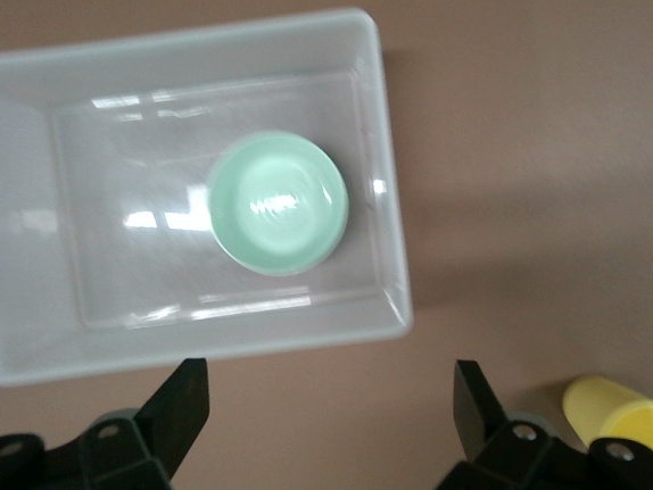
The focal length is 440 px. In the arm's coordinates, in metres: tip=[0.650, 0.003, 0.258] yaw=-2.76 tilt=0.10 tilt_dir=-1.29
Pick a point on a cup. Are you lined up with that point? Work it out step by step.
Cup: at (601, 407)
Going straight down, the gripper lands at: (346, 288)
Offset right in the image: about 0.216 m
Offset up in the image: about -0.096 m
Image right, in the arm's axes = (cos(yaw), sin(yaw)) = (cos(-2.76), sin(-2.76)) = (-0.928, -0.372)
Image up, in the arm's axes = (-sin(yaw), cos(yaw)) = (0.372, -0.928)
Move = offset right * image right + offset up * image up = 0.216 * (-0.928, -0.372) + (-0.096) * (0.372, -0.928) = (-0.236, 0.009) m
New position = tip + move = (0.650, 0.003) + (-0.236, 0.009) = (0.414, 0.012) m
Distance to move = sqrt((-0.236)^2 + 0.009^2) = 0.236 m
Lined up (within 0.02 m)? 0.236 >= 0.02, so no
